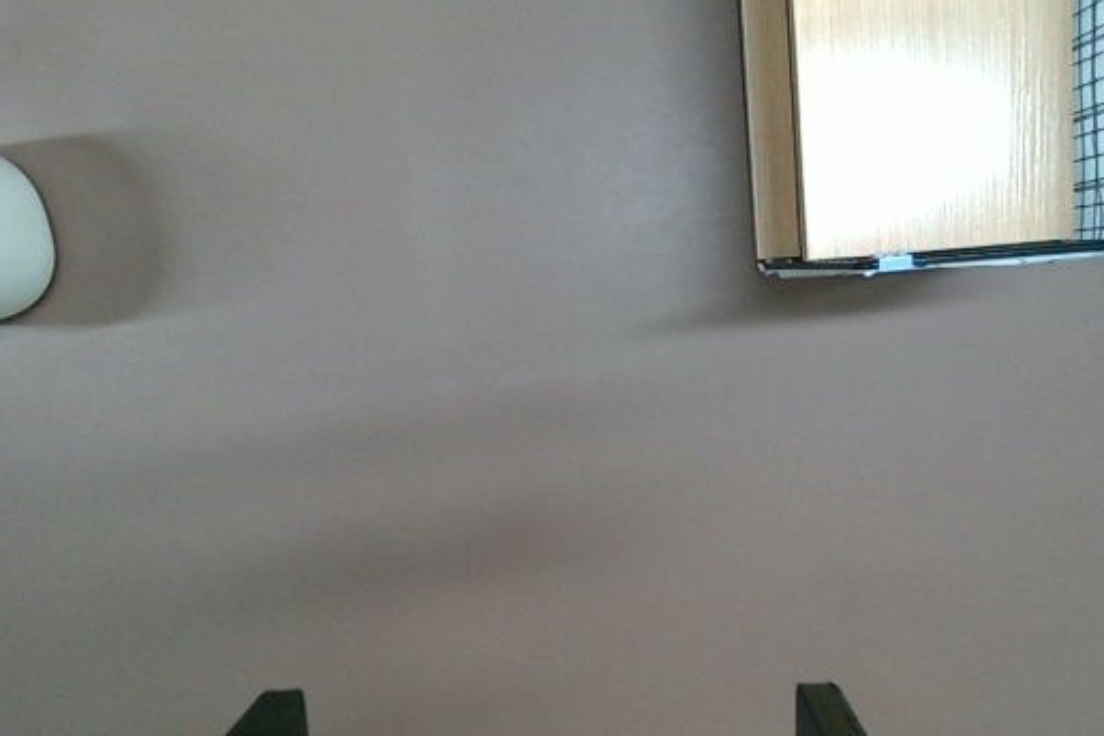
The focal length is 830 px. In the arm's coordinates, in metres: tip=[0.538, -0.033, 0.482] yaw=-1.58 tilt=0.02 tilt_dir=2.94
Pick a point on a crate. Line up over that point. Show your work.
Crate: at (968, 73)
Spot straight below the gripper: (605, 371)
Offset right in the picture ≈ 0.212 m
Offset up in the picture ≈ 0.183 m
Picture right, in the arm's axes = (cos(yaw), sin(yaw)) = (cos(-1.58), sin(-1.58)) = (-0.009, -1.000)
Picture up, in the arm's axes = (-sin(yaw), cos(yaw)) = (1.000, -0.009)
Move = offset right × picture right + offset up × picture up = 0.212 × (-0.009, -1.000) + 0.183 × (1.000, -0.009) = (0.181, -0.214) m
Target = tip + move = (0.538, -0.033) + (0.181, -0.214) = (0.719, -0.247) m
Length of the move = √(0.181² + (-0.214)²) = 0.280 m
Lined up before the move (within 0.02 m)? 0.280 ≥ 0.02, so no
